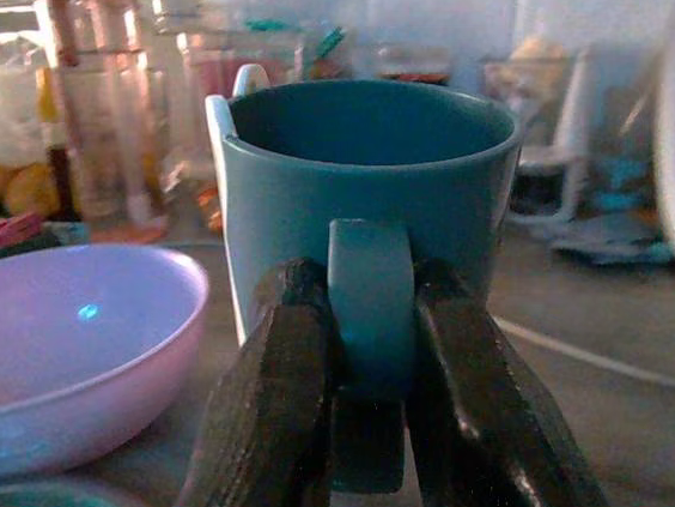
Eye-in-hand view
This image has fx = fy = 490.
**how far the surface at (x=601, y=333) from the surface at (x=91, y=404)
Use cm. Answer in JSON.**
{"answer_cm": 28.1}

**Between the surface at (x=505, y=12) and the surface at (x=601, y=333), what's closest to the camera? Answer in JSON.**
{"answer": "surface at (x=601, y=333)"}

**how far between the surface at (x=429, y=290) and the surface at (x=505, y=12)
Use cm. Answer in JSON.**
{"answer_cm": 52.2}

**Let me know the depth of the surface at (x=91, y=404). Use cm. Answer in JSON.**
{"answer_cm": 16.3}

